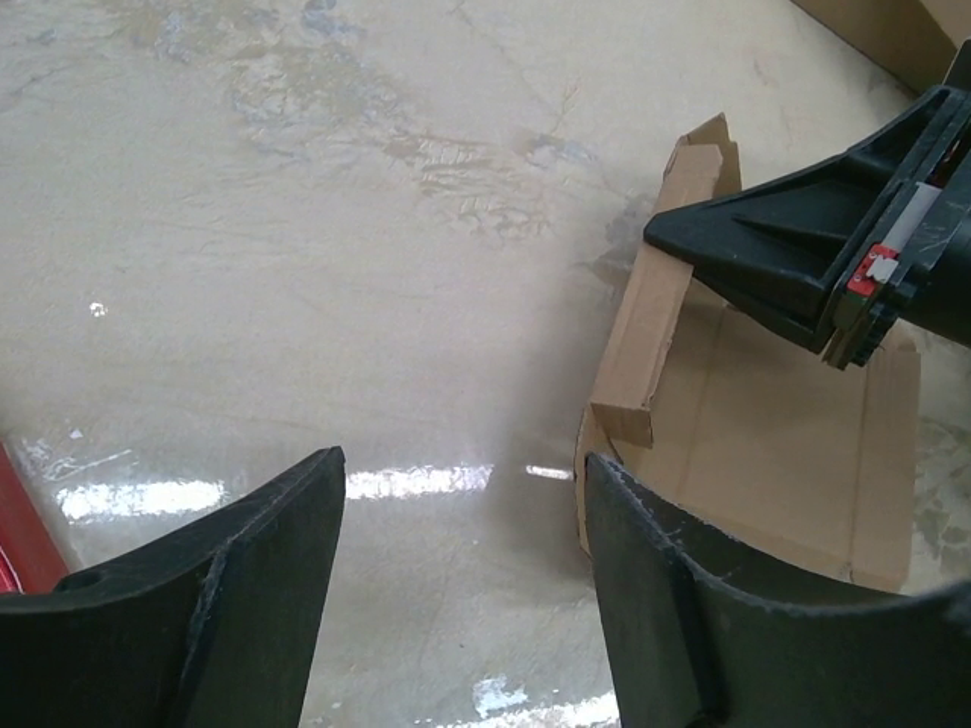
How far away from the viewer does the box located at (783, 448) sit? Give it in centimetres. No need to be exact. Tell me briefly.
Depth: 31 centimeters.

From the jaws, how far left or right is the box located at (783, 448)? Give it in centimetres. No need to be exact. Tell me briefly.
Should be 16 centimeters to the right.

